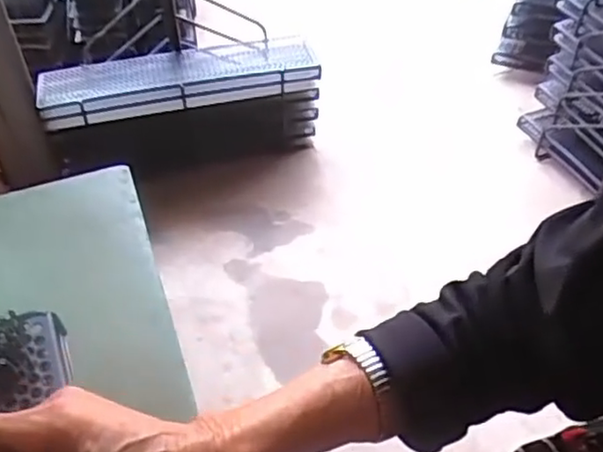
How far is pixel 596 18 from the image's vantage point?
4.315 feet

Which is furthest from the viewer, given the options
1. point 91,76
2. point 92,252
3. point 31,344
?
point 91,76

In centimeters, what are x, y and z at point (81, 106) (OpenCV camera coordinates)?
(-47.7, -25.8, 137.7)

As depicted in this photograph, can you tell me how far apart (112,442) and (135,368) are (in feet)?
0.781

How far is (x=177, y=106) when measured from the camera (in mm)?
1434

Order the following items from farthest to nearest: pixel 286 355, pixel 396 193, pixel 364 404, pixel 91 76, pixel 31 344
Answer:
pixel 396 193 → pixel 91 76 → pixel 286 355 → pixel 31 344 → pixel 364 404

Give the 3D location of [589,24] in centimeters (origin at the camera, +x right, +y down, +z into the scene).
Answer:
(56.4, -39.6, 135.2)

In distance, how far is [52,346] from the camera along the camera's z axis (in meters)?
0.448

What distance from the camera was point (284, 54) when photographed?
157.1 centimetres

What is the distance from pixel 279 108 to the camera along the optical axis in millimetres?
1506

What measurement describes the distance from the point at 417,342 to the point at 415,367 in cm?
1.7

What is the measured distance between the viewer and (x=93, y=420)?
0.983 ft

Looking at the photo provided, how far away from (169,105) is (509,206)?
0.905 m

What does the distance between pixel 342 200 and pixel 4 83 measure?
93.0 centimetres

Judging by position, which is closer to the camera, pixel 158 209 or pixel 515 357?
pixel 515 357

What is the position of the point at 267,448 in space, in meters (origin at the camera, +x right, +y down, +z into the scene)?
(-0.018, 0.118, 0.335)

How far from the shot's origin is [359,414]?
36.7cm

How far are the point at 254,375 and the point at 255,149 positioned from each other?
2.021 ft

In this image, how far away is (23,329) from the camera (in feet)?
1.449

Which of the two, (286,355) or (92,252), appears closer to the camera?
(92,252)

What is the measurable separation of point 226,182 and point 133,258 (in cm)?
107.6

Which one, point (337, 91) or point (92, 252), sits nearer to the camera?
point (92, 252)

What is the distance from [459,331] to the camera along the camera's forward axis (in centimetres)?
38.3
